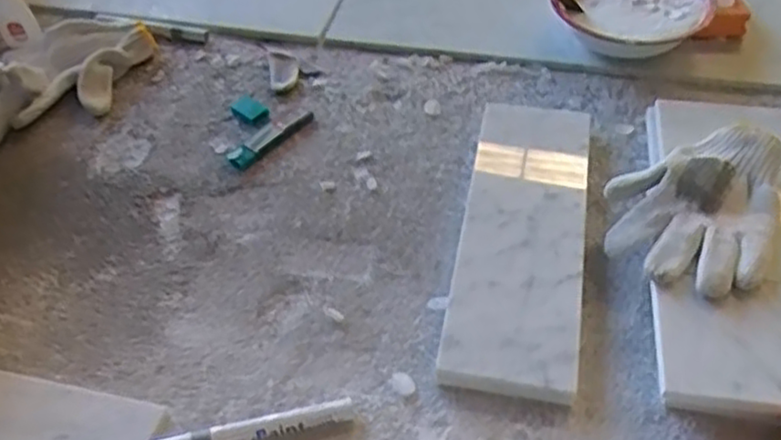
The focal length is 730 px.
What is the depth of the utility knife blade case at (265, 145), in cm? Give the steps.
Edge pixels: (233, 166), (308, 111)
True span ≈ 9.2 cm
Span in the image = √((308 − 233)² + (166 − 111)²) = 93 px
Depth = focal length × true span ÷ span in the image = 730 × 9.2 ÷ 93 = 72.2 cm
